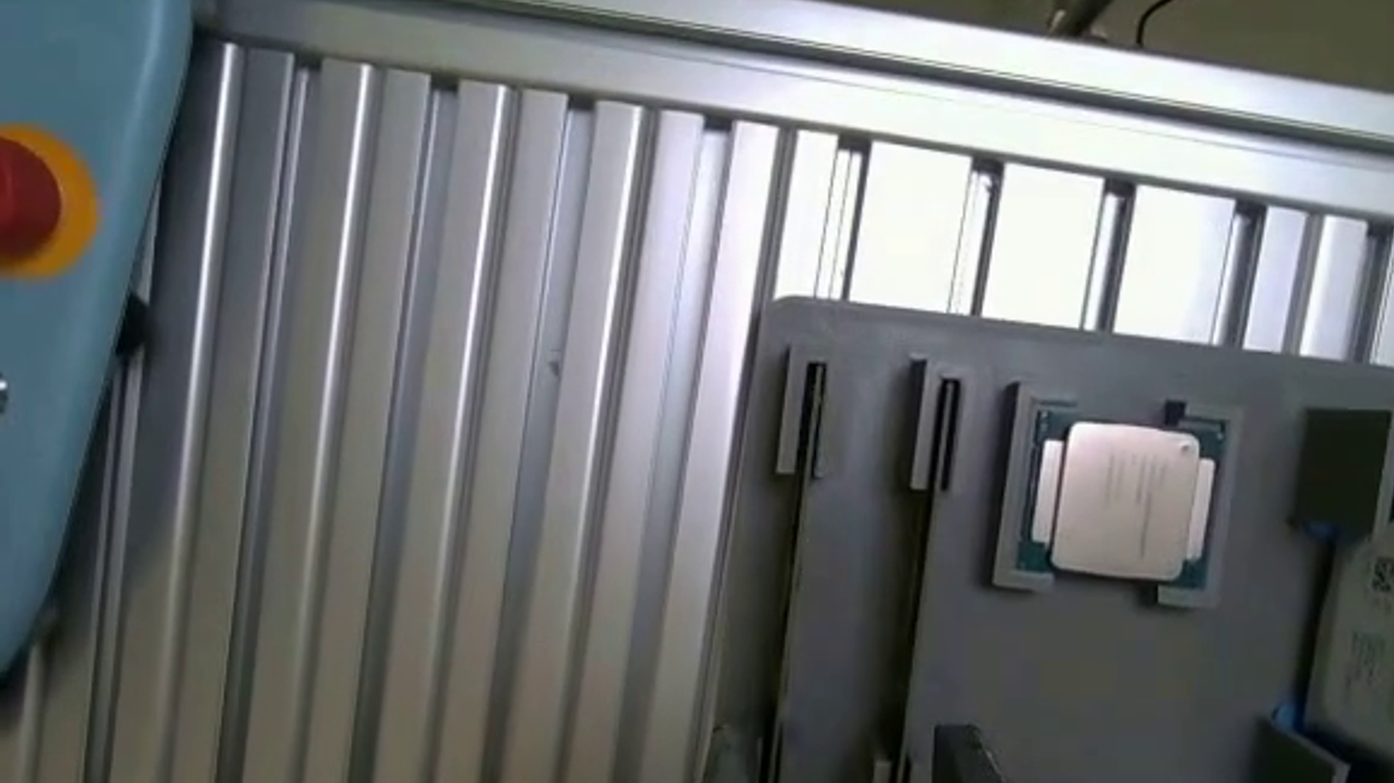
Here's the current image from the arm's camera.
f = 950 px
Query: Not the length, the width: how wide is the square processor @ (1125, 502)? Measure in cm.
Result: 4.7 centimetres.
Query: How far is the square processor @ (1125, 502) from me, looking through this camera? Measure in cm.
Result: 26.3 centimetres.
